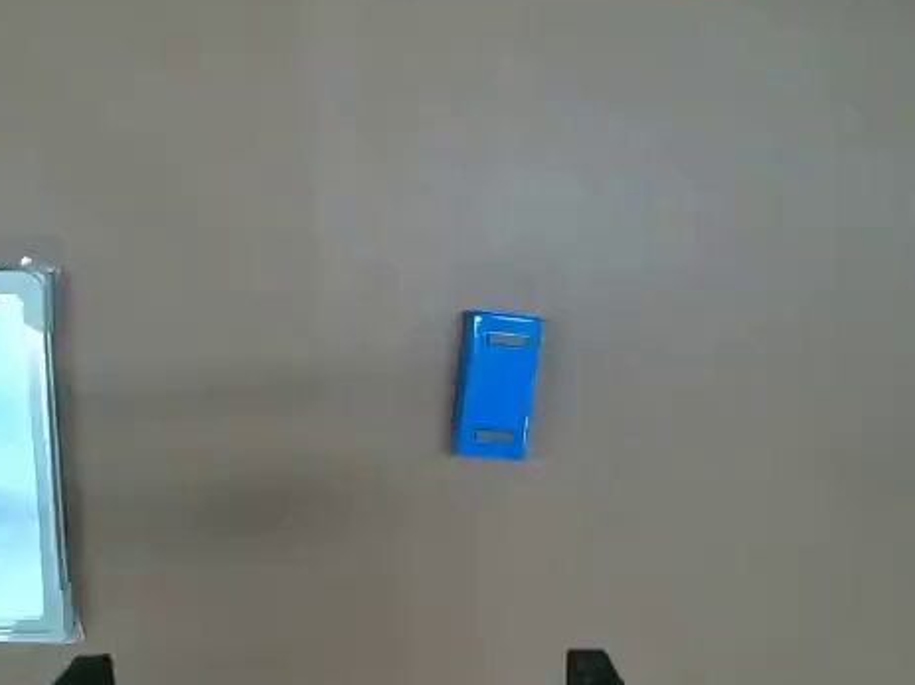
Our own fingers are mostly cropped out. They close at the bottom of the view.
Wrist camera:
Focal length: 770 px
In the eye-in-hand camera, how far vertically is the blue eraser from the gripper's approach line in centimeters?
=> up 4.2 cm
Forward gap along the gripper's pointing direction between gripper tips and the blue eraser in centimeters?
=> ~40.9 cm
